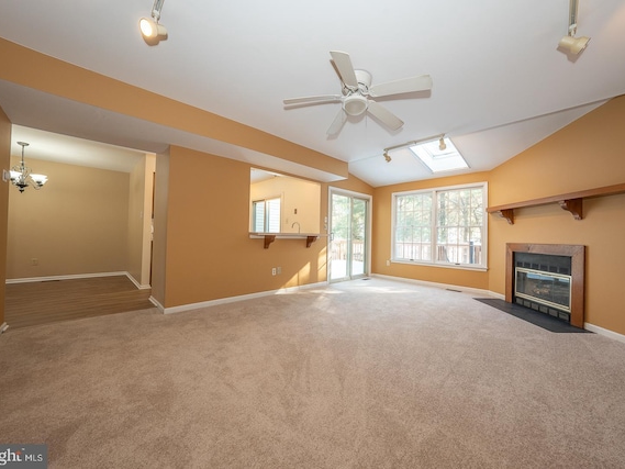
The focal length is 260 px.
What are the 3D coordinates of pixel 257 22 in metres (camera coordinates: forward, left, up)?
(1.86, 0.38, 1.51)

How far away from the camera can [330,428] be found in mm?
1433

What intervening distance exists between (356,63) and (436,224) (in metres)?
4.20

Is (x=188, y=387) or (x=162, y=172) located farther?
(x=162, y=172)

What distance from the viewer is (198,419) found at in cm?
153

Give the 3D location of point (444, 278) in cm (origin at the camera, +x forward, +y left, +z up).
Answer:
(531, -280, -93)

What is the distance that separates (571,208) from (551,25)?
2.27 meters

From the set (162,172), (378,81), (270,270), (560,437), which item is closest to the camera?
(560,437)

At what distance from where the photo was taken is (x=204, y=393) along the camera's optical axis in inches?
69.5

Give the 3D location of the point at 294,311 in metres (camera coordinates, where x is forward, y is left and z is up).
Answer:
(3.63, 0.23, -1.08)

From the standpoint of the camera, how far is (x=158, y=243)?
12.7ft

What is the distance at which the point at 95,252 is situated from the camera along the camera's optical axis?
6.45 meters

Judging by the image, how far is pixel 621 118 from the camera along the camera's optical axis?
2590mm

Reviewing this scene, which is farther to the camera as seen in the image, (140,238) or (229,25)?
(140,238)

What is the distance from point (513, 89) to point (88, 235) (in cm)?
841

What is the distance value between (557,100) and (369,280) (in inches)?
178

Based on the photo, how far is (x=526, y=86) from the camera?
93.1 inches

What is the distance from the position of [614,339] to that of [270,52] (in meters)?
4.45

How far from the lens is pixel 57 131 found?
10.1ft

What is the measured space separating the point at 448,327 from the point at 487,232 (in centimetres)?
269

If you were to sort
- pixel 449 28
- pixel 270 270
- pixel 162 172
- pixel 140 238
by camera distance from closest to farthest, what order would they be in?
pixel 449 28 → pixel 162 172 → pixel 270 270 → pixel 140 238

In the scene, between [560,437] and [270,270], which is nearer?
[560,437]

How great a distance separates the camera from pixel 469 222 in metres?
5.01
